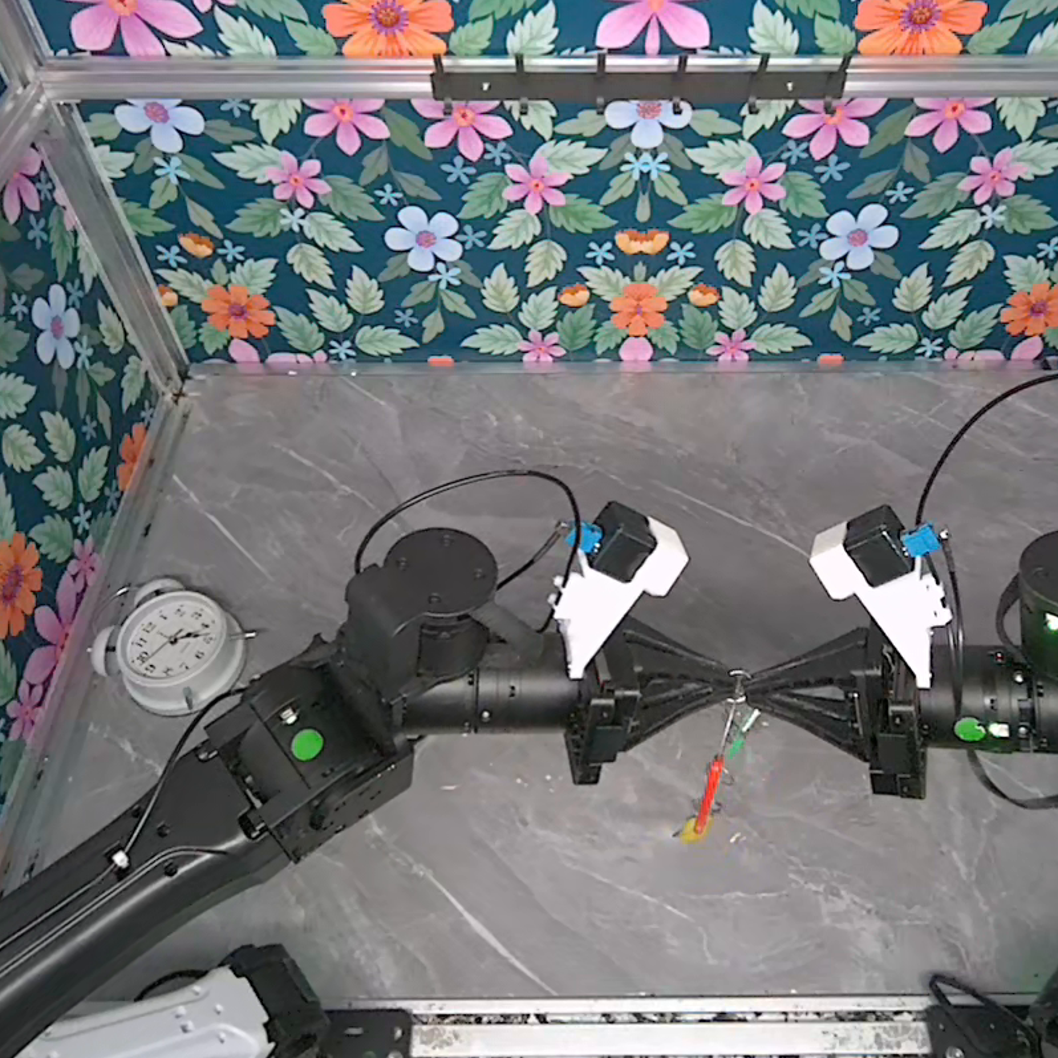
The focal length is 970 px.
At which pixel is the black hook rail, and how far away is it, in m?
(767, 82), 0.933 m
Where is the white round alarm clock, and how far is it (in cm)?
(173, 648), 94.0 cm
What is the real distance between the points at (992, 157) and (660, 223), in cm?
36.3
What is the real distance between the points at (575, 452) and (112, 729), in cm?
56.1
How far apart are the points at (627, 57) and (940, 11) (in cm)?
29.7
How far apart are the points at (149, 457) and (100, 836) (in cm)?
84.3
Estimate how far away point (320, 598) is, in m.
1.03
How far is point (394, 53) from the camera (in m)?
0.95
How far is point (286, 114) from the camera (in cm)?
99.4
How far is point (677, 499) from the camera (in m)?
1.10
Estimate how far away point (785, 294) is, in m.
1.19
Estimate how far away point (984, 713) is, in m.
0.51
